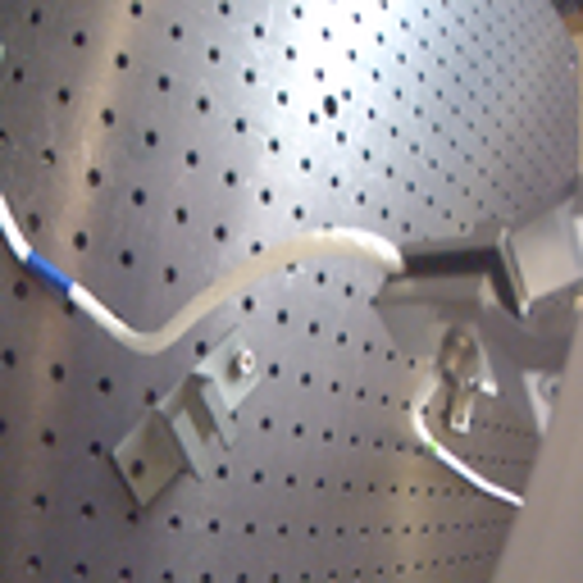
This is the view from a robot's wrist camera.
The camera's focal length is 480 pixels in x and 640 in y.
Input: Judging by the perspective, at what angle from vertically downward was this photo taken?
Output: 36°
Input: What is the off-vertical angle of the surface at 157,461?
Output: 89°
